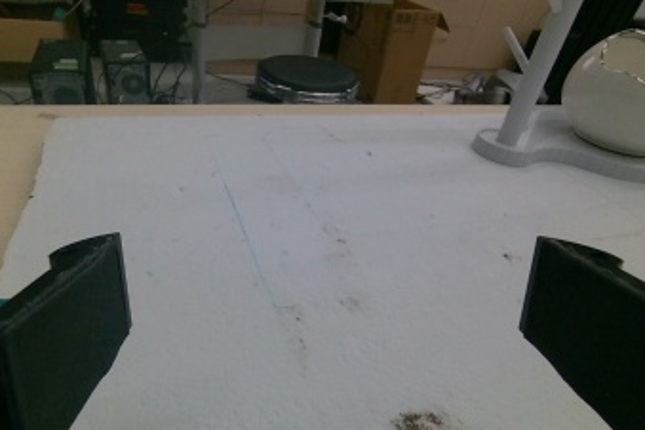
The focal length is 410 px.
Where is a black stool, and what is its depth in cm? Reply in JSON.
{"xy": [299, 78], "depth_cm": 117.1}
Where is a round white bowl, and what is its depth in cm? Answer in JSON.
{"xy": [623, 97], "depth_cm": 38.3}
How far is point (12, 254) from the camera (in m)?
0.225
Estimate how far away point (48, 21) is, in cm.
189.6
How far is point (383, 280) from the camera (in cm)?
24.4
